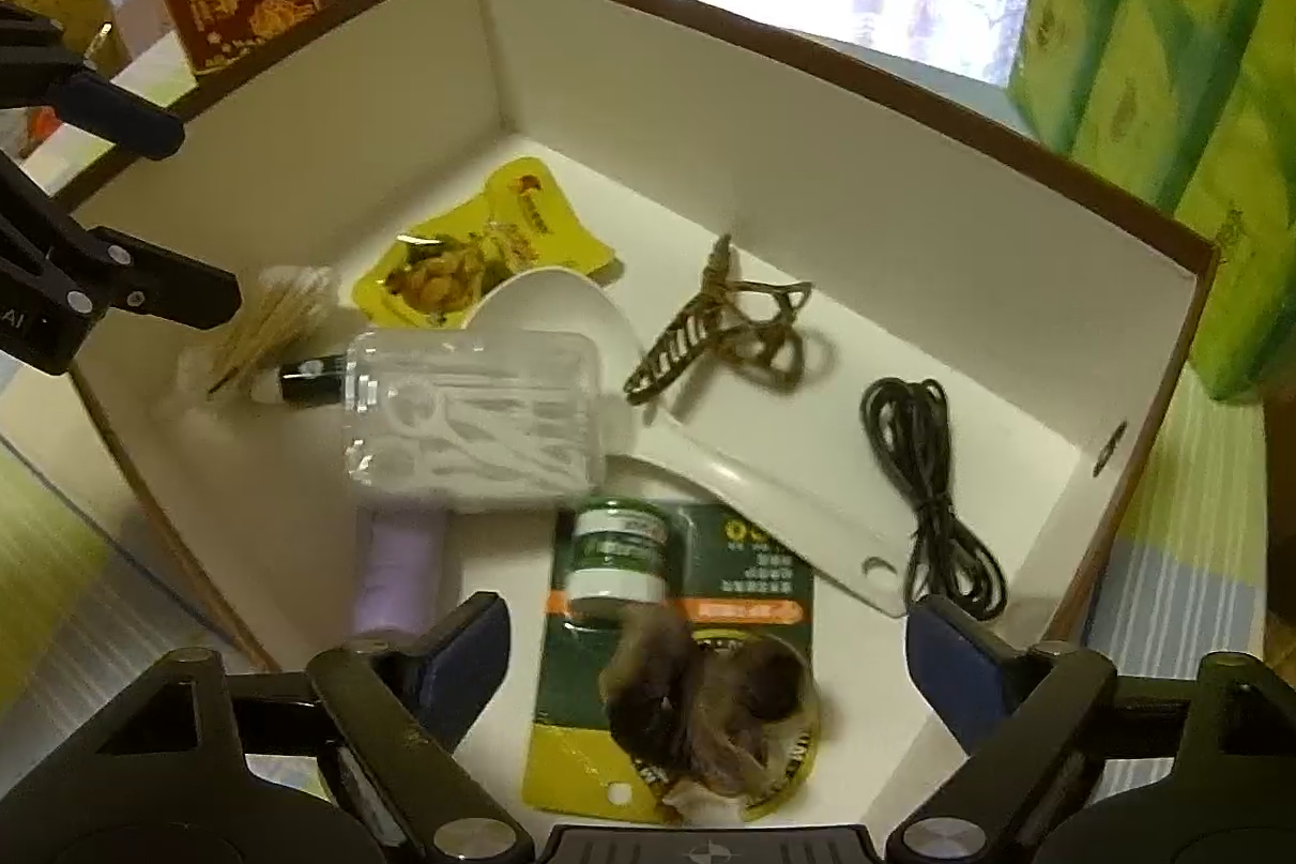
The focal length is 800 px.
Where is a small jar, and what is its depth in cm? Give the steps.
Location: (618, 556)
Edges: (614, 619), (620, 497)
Apparent size = √((620 − 614)² + (619 − 497)²) = 122 px
Physical size ≈ 4.0 cm
Depth = focal length × physical size / apparent size = 800 × 4.0 / 122 = 26.2 cm
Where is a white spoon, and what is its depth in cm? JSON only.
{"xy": [540, 300], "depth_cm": 30.0}
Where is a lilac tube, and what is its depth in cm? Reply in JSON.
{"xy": [398, 536], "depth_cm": 25.5}
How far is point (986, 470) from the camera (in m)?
0.299
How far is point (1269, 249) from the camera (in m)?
0.266
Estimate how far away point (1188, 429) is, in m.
0.314
